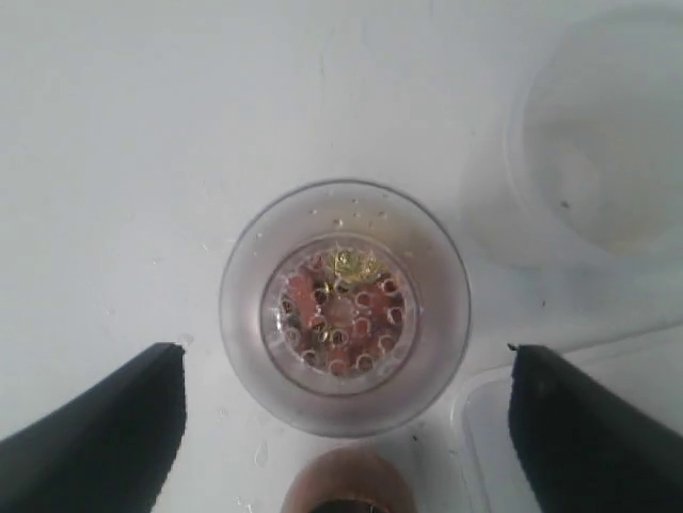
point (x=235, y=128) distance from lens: 34 cm.
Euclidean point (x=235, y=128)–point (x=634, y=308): 27 cm.
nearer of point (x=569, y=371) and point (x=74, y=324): Point (x=569, y=371).
